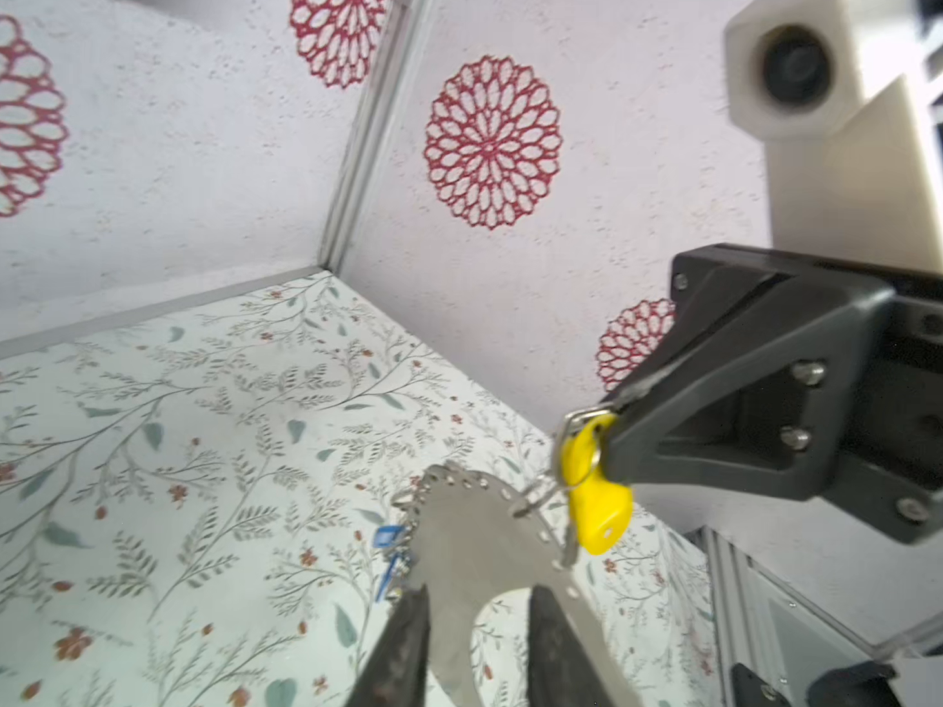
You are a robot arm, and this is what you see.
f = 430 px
Suppose a hand passes sideways just in front of the lens, blocking the yellow tag @ (601, 500) earlier than the blue tag @ (386, 535). From which side, right or left, did it enter?
=> Right
Is the claim 'the blue tag @ (386, 535) is nearer the camera than the yellow tag @ (601, 500)' false?
=> Yes
If the image is cropped to the columns between its right edge and the blue tag @ (386, 535)'s center, is the yellow tag @ (601, 500)'s center inside the crop?
=> Yes
